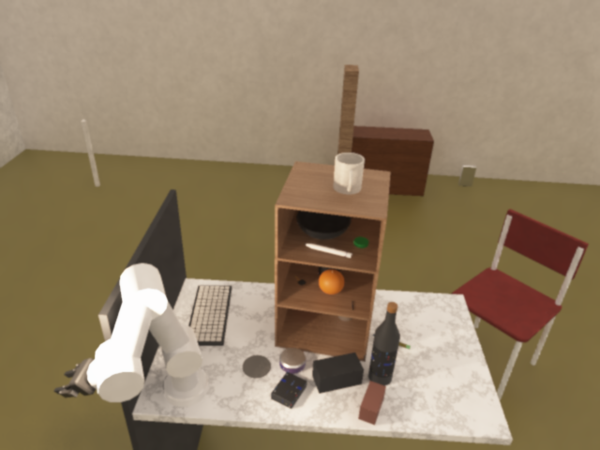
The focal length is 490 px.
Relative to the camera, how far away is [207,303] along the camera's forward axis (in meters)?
1.80

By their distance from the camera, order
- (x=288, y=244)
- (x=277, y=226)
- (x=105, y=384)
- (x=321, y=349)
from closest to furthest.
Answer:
1. (x=105, y=384)
2. (x=277, y=226)
3. (x=288, y=244)
4. (x=321, y=349)

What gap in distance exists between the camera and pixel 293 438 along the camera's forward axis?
239.8 cm

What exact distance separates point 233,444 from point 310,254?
135.8cm

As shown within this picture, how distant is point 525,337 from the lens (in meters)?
2.38

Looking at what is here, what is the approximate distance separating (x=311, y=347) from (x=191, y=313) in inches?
17.66

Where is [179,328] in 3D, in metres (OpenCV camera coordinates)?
(-0.327, 0.281, 1.334)

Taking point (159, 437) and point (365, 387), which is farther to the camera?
point (159, 437)

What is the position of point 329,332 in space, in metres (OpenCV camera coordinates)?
(0.102, 0.372, 1.706)

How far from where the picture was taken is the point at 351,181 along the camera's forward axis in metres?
1.35

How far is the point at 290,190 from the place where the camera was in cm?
142.2

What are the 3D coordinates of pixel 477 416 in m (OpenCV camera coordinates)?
(0.522, 0.564, 1.446)

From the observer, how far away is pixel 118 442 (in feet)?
7.72

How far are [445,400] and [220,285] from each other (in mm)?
908

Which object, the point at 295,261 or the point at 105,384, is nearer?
the point at 105,384

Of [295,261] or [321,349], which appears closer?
[295,261]

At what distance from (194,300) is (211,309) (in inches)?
3.42

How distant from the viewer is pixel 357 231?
1.59 m

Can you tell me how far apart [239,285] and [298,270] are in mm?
324

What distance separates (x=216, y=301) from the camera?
180.6 cm

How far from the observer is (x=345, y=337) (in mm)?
1689

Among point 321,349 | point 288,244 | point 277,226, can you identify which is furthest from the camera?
point 321,349

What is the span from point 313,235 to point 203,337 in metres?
0.53
